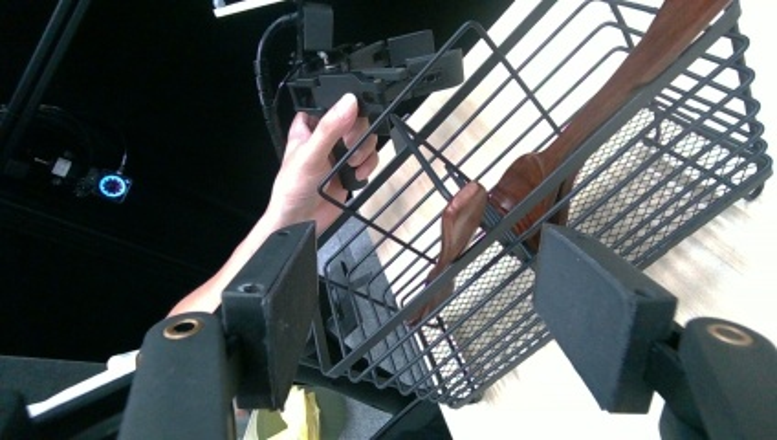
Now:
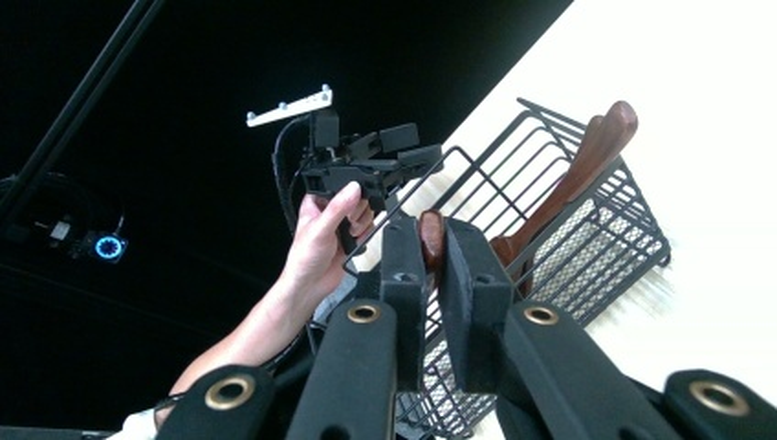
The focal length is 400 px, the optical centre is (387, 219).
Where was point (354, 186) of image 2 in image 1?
[349, 99]
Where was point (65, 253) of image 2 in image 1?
[69, 192]
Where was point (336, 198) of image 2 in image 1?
[328, 115]
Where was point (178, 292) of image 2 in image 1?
[187, 233]
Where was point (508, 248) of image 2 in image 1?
[538, 168]
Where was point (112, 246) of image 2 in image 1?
[116, 185]
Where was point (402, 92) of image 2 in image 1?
[420, 17]
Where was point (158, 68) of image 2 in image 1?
out of view
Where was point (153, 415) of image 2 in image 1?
[134, 358]
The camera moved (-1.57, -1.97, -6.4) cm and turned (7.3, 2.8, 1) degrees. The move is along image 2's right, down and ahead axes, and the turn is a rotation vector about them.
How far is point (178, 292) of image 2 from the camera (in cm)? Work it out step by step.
In image 1: (187, 233)
Lens distortion: small
Corrected for the turn = (187, 233) rotated by (-7.3, -2.8, -1) degrees = (160, 289)
Disparity in x = 160 - 178 = -18 px
Pixels from centre = 160 - 387 = -227 px
Depth = (focal length * move right - pixels from centre * move ahead) / disparity = (400 * (-1.57) - (-227) * (-6.4)) / (-18) = (-628 - 1452.8) / (-18) = -2080.8 / (-18) = 115.6 cm
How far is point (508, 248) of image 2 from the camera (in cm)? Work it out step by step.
In image 1: (538, 168)
Lens distortion: small
Corrected for the turn = (538, 168) rotated by (-7.3, -2.8, -1) degrees = (514, 217)
Disparity in y = 217 - 248 = -31 px
Pixels from centre = 217 - 219 = -2 px
Depth = (focal length * move down - pixels from centre * move ahead) / disparity = (400 * (-1.97) - (-2) * (-6.4)) / (-31) = (-788 - 12.8) / (-31) = -800.8 / (-31) = 25.8 cm
